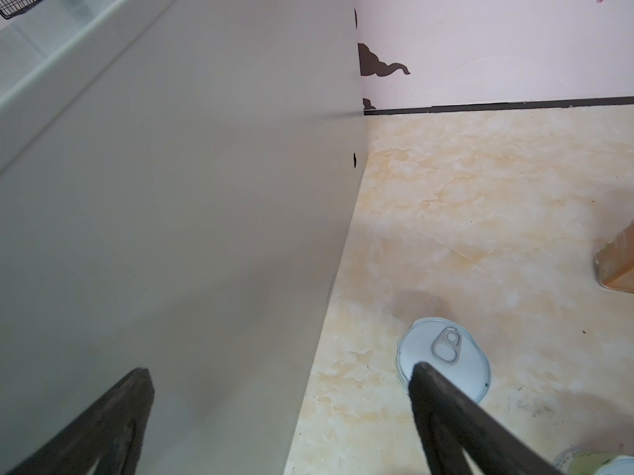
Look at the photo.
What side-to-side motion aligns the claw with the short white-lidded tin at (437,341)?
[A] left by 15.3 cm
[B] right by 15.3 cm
[B] right by 15.3 cm
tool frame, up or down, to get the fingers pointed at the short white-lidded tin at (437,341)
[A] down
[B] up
[A] down
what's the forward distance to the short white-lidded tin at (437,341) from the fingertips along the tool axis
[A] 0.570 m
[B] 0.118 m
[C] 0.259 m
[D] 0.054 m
[B] 0.118 m
